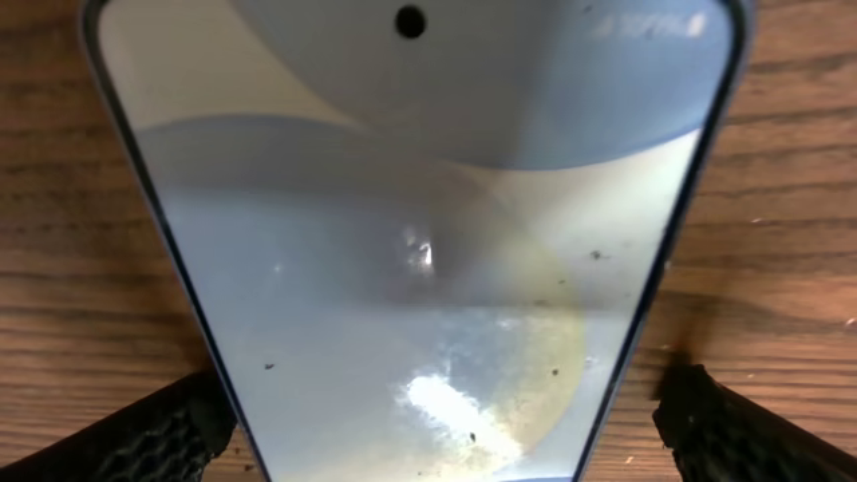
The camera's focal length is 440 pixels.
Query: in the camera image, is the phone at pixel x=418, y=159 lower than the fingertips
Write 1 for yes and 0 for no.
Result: 0
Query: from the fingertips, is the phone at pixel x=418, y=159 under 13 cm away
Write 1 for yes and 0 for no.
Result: 1
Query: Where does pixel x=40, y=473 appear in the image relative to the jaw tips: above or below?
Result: below
